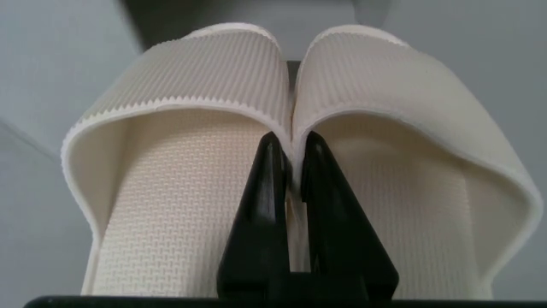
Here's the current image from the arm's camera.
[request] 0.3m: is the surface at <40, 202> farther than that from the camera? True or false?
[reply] true
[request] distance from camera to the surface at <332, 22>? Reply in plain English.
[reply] The surface at <332, 22> is at a depth of 0.420m.
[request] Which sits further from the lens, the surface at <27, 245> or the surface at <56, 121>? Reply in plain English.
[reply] Of the pair the surface at <56, 121> and the surface at <27, 245>, the one farther out is the surface at <27, 245>.
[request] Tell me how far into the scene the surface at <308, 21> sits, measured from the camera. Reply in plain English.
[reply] The distance between the camera and the surface at <308, 21> comes out to 0.420m.
